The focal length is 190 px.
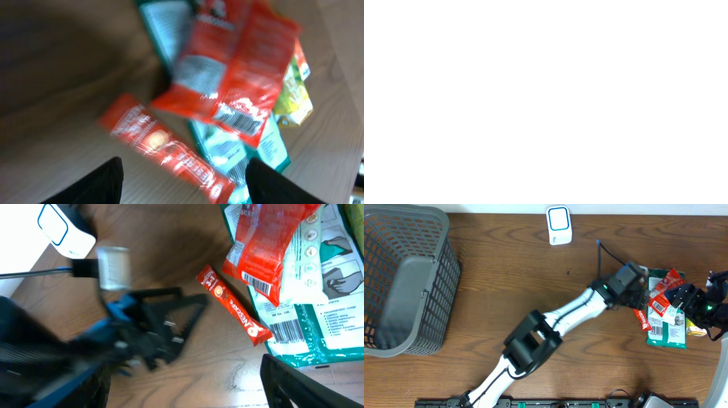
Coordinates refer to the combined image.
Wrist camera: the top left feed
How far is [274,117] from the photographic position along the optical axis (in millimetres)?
262

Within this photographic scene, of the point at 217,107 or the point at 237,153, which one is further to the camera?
the point at 237,153

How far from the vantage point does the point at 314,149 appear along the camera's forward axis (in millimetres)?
342

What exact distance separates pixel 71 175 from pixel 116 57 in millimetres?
103

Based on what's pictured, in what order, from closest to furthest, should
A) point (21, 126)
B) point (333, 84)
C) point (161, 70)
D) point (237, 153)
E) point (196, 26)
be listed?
point (21, 126) → point (196, 26) → point (161, 70) → point (237, 153) → point (333, 84)

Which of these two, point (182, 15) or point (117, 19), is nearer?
point (117, 19)

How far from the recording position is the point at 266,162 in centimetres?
23.8

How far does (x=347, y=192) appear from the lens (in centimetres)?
39.6

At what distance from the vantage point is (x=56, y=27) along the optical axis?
0.476 ft

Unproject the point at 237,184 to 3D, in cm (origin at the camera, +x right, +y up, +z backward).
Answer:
(6.2, -9.4, -21.0)

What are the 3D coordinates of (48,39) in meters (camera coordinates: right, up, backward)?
(-0.104, 0.049, -0.142)

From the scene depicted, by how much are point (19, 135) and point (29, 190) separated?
3.9 cm

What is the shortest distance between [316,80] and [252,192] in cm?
39.4

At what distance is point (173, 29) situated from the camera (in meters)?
0.193

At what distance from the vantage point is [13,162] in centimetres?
12.3

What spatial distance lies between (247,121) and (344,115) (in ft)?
1.419

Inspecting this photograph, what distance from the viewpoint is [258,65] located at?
6.18 inches
